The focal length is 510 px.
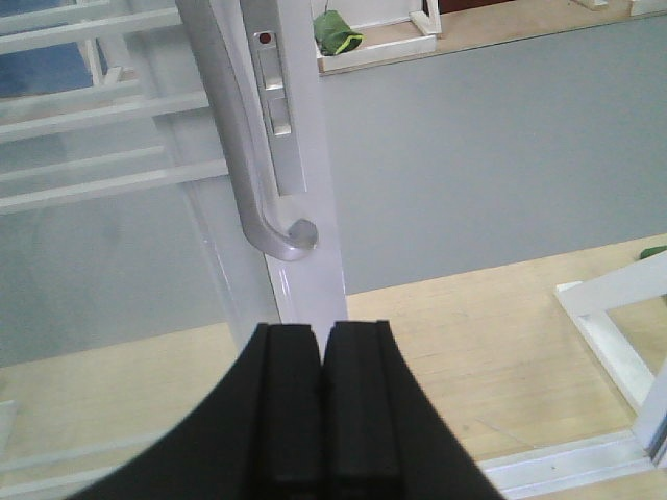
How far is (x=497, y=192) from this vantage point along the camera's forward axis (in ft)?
5.70

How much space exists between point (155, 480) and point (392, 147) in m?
2.02

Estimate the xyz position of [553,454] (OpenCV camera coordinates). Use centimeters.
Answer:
(44.0, 43.6, 100.6)

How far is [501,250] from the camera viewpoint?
152.2cm

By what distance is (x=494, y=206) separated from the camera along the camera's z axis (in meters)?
1.69

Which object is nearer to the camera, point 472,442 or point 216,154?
point 216,154

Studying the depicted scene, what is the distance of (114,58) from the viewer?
15.43 inches

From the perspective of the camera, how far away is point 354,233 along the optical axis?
5.462 ft

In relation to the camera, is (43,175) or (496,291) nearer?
(43,175)

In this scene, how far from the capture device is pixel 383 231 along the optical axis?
1653 millimetres

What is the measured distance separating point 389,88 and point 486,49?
0.59 m

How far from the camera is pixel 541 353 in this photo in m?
1.20

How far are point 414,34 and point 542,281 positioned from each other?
1.97 meters

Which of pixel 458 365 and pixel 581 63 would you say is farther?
pixel 581 63

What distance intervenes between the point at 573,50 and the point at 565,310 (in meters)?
1.69

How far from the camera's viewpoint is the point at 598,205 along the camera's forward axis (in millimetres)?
1623

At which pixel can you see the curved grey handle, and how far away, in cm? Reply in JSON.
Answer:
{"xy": [251, 156], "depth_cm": 38.2}

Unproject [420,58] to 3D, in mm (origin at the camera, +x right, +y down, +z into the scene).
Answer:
(489, -863, 2654)
